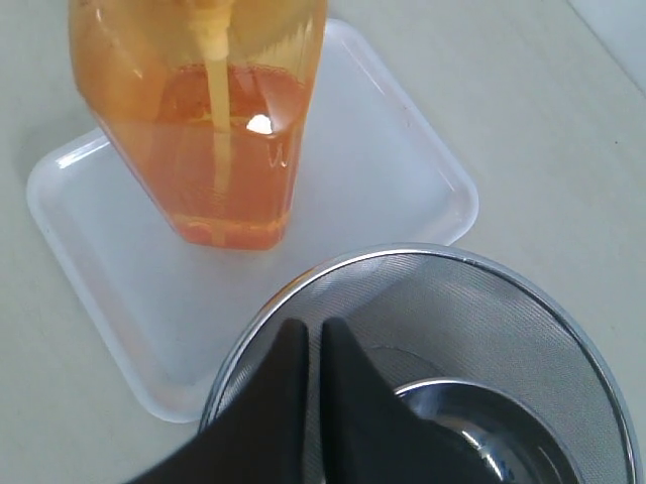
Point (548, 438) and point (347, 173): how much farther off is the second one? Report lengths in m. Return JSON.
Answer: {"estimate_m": 0.105}
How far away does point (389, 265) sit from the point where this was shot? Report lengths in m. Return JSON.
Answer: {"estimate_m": 0.285}
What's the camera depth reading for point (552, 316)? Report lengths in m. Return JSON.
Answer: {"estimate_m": 0.273}
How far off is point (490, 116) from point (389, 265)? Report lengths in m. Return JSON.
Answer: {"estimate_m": 0.175}
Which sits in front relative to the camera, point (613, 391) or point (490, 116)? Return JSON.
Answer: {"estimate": "point (613, 391)"}
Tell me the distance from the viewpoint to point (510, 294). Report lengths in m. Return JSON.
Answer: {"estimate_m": 0.279}
